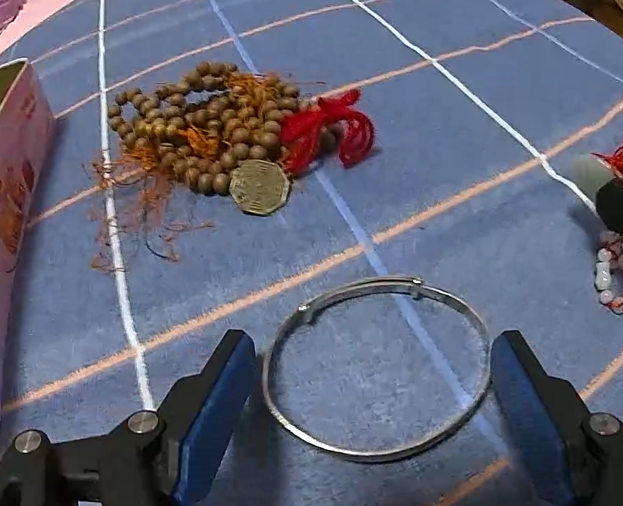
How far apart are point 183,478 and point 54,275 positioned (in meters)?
0.129

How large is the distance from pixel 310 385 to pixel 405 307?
0.040m

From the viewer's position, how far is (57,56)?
26.3cm

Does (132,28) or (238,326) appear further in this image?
(132,28)

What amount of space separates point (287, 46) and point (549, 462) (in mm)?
245

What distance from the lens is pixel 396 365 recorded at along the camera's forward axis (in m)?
0.128

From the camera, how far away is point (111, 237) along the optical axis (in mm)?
168

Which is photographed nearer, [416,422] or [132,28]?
[416,422]

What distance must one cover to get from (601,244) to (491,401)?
78 mm

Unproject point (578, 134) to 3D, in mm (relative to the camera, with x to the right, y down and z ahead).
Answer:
(128, -57, 172)

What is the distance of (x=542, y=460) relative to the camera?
71 mm

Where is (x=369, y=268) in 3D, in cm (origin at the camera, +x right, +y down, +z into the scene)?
(2.0, 0.6, 14.9)

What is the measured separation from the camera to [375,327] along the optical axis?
0.446 ft

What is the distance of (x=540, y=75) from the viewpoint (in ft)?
0.656

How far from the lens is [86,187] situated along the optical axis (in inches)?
7.35

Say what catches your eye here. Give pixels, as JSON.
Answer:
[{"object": "silver bangle", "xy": [373, 367]}]

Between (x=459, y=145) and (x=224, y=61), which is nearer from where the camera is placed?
(x=459, y=145)

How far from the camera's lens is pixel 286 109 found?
189mm
